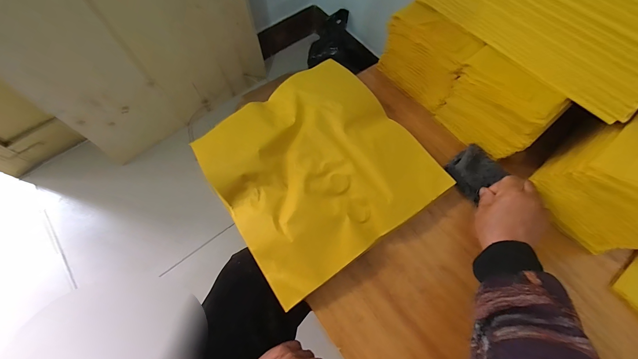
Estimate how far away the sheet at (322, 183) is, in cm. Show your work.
Opposite edges: (250, 252), (409, 132)
Physical size ≈ 29.5 cm
Size in pixels = √((409 − 250)² + (252 − 132)²) = 199 px
Focal length ≈ 270 px
Depth = focal length × physical size ÷ size in pixels = 270 × 29.5 ÷ 199 = 40.0 cm
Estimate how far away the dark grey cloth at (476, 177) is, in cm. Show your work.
Opposite edges: (458, 153), (489, 186)
Physical size ≈ 6.8 cm
Size in pixels = √((489 − 458)² + (186 − 153)²) = 45 px
Depth = focal length × physical size ÷ size in pixels = 270 × 6.8 ÷ 45 = 40.8 cm
